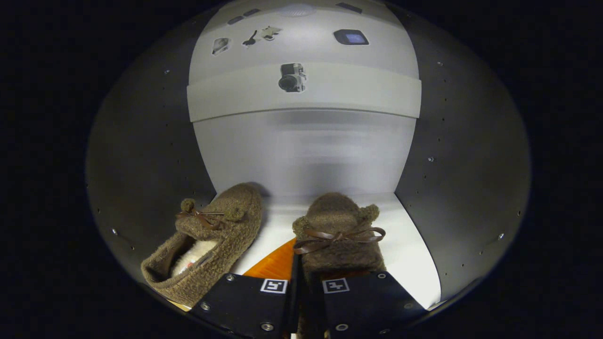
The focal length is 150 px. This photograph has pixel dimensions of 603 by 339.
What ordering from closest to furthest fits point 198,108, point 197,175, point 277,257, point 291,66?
point 277,257 < point 291,66 < point 198,108 < point 197,175

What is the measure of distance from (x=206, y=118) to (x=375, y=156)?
0.252 m

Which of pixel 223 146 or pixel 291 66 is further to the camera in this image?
pixel 223 146

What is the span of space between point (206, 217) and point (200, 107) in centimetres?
17.4

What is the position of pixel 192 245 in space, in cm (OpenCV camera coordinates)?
(-10.7, 7.5, 10.1)

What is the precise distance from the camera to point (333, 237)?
0.106 metres

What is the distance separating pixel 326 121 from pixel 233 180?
0.178 m

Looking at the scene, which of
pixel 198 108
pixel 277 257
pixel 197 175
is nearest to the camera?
pixel 277 257

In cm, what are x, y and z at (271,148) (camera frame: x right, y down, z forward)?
(-4.6, -4.3, 20.3)

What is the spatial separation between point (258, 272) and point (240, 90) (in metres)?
0.221

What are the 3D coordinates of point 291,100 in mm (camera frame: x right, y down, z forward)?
(-17, -105, 166)

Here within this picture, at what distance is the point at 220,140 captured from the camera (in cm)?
19.6

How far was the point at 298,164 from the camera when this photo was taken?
217 mm

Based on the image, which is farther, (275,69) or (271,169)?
(271,169)

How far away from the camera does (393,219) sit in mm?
190

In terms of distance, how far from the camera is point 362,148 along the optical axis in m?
0.197

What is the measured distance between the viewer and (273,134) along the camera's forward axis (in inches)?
7.54

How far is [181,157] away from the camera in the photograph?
0.166 m

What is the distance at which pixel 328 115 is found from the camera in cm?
17.6

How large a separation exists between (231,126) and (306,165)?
4.94 inches

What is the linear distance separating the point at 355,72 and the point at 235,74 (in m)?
0.152

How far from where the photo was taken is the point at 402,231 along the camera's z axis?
168mm
